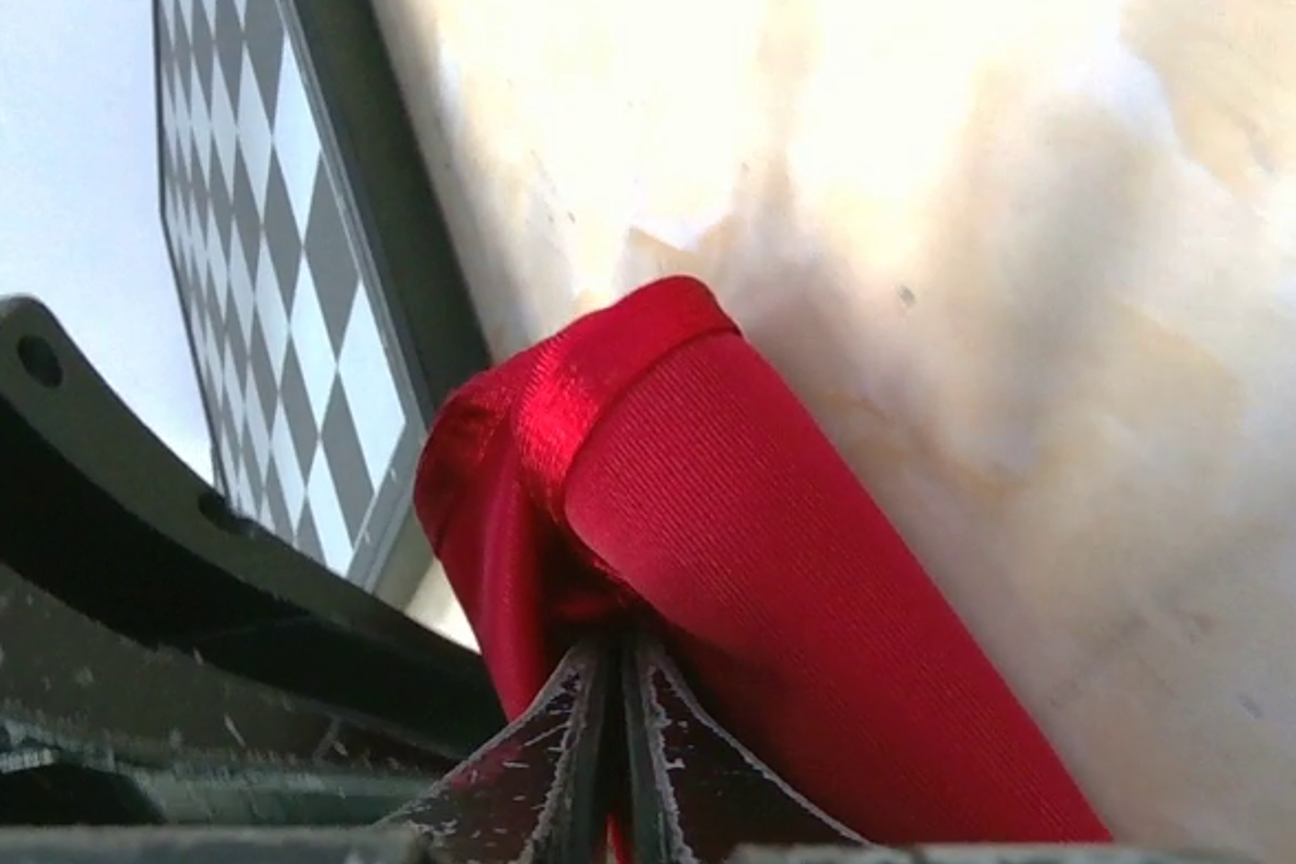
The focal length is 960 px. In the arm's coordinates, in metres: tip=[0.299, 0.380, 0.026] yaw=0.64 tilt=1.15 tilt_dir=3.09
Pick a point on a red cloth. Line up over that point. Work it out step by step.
Red cloth: pixel (641, 486)
Spot straight below the gripper: (620, 651)
Error right in the image ≈ 0.031 m
Error up in the image ≈ 0.033 m
Image right, in the arm's axes = (cos(yaw), sin(yaw)) = (cos(0.64), sin(0.64)) = (0.802, 0.597)
Image up, in the arm's axes = (-sin(yaw), cos(yaw)) = (-0.597, 0.802)
Move = error right * image right + error up * image up = 0.031 * (0.802, 0.597) + 0.033 * (-0.597, 0.802) = (0.005, 0.045) m
New position = tip + move = (0.299, 0.380) + (0.005, 0.045) = (0.304, 0.425) m
Length of the move = sqrt(0.005^2 + 0.045^2) = 0.045 m
Lined up to begin with (within 0.02 m)? 0.045 >= 0.02, so no
